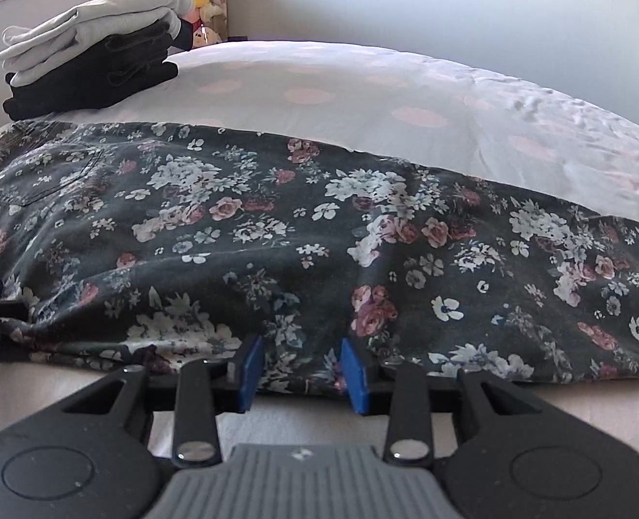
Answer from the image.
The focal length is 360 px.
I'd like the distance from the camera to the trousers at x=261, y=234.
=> ~21.3 cm
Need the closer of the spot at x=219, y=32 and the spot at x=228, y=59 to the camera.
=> The spot at x=228, y=59
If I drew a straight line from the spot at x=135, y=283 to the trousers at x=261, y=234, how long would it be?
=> ~8.1 cm
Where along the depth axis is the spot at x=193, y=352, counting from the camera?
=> ~14.5 cm
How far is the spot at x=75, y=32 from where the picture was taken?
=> ~35.8 cm
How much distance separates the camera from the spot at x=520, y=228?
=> ~22.8 cm
